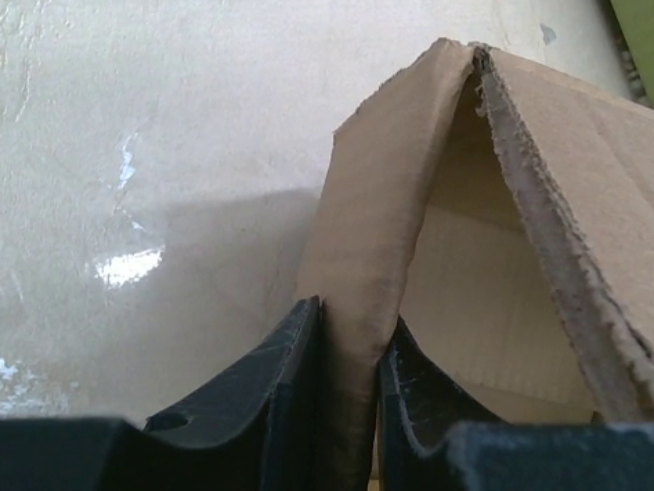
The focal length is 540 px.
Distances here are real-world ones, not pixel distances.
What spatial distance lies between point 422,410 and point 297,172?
247 millimetres

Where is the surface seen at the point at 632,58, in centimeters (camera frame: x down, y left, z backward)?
(-15.7, -25.7, -42.4)

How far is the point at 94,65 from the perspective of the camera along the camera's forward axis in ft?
0.902

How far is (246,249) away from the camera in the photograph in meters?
0.298

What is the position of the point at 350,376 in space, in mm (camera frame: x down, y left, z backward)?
(29, -5, -119)

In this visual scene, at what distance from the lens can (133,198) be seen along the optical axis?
277 mm

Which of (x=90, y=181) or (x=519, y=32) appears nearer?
(x=90, y=181)

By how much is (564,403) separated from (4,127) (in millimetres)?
311

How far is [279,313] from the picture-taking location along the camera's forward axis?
0.303 meters

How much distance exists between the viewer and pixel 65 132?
0.878 ft

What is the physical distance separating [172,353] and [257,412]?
0.214 meters

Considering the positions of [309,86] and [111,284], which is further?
[309,86]

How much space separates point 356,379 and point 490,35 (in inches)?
13.60

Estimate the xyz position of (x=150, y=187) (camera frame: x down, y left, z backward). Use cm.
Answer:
(-3.0, 8.9, -28.1)

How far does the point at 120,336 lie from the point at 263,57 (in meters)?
0.170

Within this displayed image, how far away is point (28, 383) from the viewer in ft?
0.831

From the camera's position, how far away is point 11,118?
0.259 metres

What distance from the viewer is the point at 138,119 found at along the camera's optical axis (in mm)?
282

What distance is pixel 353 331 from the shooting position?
0.121 m

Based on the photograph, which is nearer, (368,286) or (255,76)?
(368,286)

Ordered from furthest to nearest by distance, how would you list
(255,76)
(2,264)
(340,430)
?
(255,76) → (2,264) → (340,430)

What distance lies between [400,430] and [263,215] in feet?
0.797

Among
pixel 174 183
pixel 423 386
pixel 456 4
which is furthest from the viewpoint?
pixel 456 4
